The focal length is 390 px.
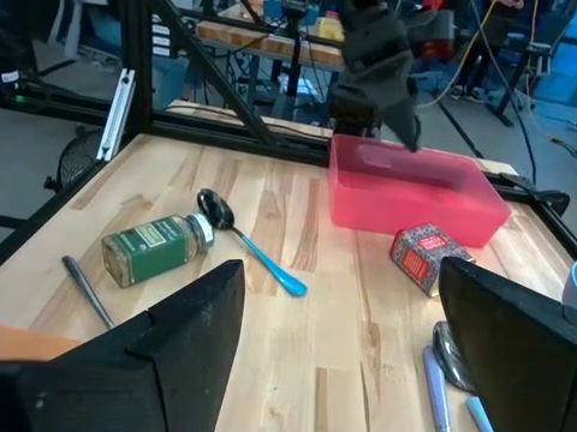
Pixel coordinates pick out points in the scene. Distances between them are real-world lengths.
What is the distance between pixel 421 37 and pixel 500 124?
13.436 ft

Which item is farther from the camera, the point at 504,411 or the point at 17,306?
the point at 17,306

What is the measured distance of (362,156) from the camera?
66.7cm

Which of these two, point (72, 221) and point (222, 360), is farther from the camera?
point (72, 221)

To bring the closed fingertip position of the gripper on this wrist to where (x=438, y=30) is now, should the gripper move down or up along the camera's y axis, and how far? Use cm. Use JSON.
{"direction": "up", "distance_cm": 21.5}

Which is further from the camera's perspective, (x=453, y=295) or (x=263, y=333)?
(x=263, y=333)

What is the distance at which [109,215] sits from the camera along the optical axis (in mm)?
489

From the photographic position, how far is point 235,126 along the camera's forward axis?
0.724 metres

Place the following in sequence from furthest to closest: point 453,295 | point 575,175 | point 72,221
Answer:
point 575,175 > point 72,221 > point 453,295

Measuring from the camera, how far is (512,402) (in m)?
0.077

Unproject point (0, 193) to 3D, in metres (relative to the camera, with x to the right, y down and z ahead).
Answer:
(-1.250, -0.097, 1.770)

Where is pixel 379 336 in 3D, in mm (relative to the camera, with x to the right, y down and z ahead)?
(94, 124, 398)

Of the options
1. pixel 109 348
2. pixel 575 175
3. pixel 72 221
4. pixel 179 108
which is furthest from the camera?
pixel 575 175

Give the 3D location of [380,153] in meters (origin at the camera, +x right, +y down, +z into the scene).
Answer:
(0.160, -0.109, 0.668)

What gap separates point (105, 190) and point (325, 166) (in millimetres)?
351

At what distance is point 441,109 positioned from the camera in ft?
11.552

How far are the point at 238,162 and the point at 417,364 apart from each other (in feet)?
1.380

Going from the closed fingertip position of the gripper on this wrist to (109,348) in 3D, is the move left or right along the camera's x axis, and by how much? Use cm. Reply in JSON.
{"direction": "left", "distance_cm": 4.6}

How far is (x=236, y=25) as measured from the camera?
5.181ft

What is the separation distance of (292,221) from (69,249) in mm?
266

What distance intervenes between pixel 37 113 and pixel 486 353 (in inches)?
31.35

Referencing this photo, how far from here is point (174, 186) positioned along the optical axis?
56.6 cm

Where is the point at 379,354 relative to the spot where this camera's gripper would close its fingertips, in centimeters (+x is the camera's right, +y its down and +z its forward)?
(7.2, 11.9, 27.2)

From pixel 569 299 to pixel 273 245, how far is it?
0.342 m

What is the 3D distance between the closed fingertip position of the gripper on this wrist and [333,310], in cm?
32.3

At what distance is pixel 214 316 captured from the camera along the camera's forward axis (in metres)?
0.082

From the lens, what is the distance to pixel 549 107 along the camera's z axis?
4.430 metres
